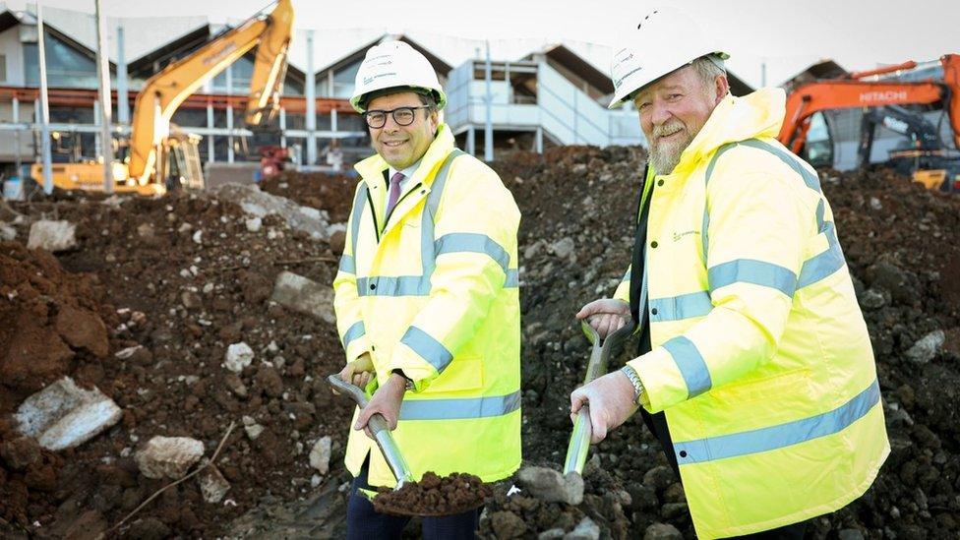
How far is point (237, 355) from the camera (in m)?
5.562
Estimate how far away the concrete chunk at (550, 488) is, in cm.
231.4
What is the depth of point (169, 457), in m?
4.688
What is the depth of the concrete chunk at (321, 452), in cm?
491.0
